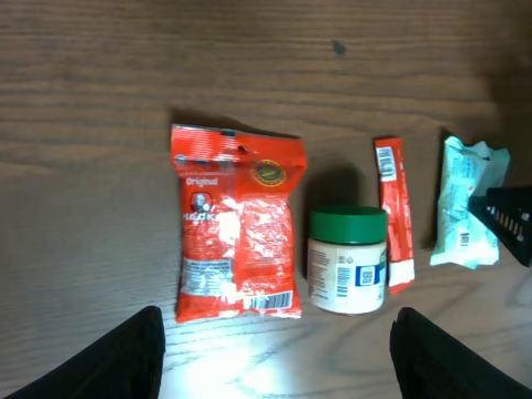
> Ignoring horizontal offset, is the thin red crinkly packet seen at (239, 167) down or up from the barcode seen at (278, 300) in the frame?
up
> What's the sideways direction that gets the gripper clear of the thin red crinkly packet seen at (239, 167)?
right
